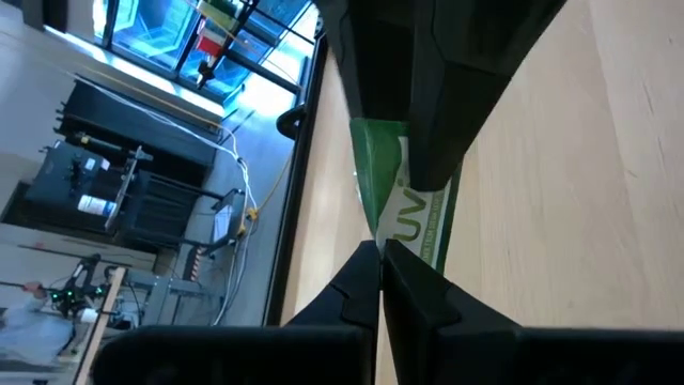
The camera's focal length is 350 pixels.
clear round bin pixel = Not in view
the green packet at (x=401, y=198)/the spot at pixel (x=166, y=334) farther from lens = green packet at (x=401, y=198)
